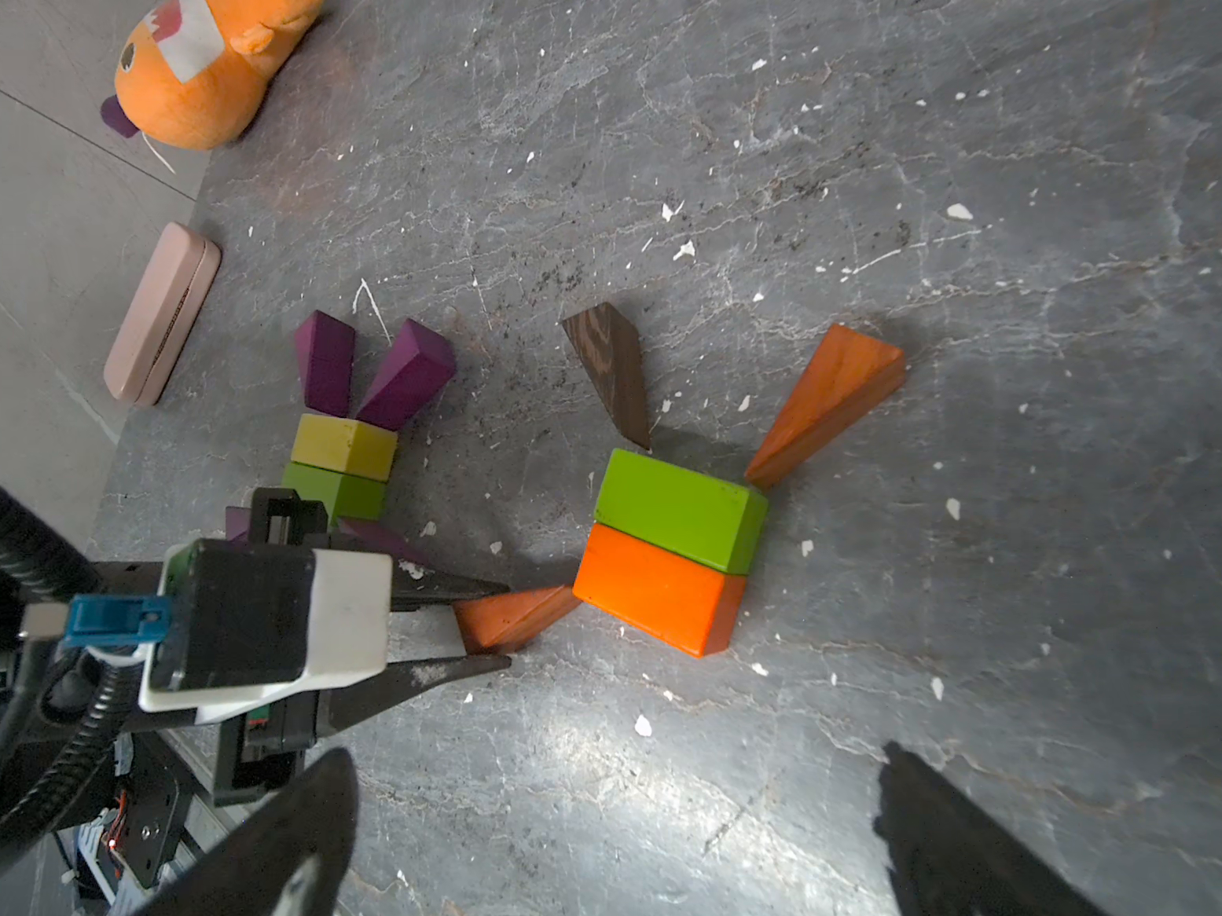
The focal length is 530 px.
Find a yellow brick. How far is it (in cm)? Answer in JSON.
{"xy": [349, 446], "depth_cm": 30.3}
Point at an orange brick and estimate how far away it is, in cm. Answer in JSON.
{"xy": [658, 591], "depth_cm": 19.7}
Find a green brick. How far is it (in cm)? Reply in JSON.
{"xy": [699, 515], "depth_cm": 19.4}
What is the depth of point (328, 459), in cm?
30.9
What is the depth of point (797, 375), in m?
0.216
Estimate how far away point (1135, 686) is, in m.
0.153
